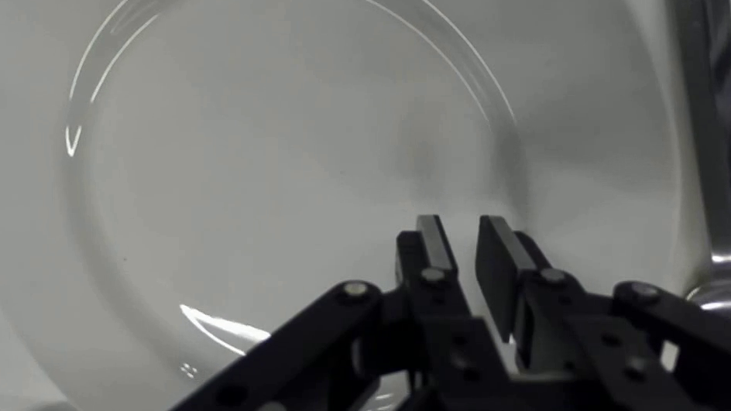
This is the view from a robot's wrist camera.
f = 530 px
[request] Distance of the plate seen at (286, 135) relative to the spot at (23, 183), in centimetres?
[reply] 11.2 centimetres
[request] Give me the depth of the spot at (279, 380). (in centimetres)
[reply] 9.3 centimetres
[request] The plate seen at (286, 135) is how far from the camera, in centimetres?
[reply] 19.6 centimetres
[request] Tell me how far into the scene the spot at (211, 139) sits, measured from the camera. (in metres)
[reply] 0.203 metres
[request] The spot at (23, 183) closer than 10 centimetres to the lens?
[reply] no
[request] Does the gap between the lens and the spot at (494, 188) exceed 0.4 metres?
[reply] no
